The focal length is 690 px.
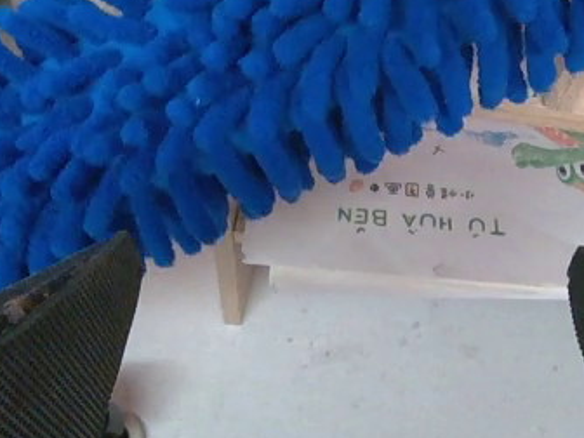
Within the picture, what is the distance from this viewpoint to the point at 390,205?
34.5cm

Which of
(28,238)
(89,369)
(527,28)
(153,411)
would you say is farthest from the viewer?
(153,411)

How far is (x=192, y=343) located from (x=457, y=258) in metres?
0.196

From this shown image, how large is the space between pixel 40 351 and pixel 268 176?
84 millimetres

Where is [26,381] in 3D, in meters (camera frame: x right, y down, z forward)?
(-0.038, 0.023, 0.105)

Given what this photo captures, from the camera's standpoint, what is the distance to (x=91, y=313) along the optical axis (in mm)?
127

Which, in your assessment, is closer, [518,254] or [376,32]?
[376,32]

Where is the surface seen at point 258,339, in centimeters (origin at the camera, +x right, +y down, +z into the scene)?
(-2.1, 7.7, 45.3)

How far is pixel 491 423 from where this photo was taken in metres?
0.427

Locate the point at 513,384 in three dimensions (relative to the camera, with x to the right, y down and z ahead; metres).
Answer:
(0.144, 0.107, 0.440)

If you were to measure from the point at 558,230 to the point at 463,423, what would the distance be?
0.502ft

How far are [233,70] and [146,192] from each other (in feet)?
0.125

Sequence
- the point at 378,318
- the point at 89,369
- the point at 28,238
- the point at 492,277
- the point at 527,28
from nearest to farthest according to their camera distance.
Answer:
the point at 89,369 < the point at 527,28 < the point at 28,238 < the point at 492,277 < the point at 378,318

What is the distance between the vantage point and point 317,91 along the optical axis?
0.167m

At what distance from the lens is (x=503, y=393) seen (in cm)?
43.7

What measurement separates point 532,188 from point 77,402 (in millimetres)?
282

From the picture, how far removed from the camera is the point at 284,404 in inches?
17.03

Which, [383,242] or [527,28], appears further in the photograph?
[383,242]

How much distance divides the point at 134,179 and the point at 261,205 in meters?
0.033

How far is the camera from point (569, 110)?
0.235 metres

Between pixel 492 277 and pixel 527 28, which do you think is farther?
pixel 492 277

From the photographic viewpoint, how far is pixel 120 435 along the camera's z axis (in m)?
0.408

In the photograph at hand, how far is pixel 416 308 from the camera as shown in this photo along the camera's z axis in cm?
46.6
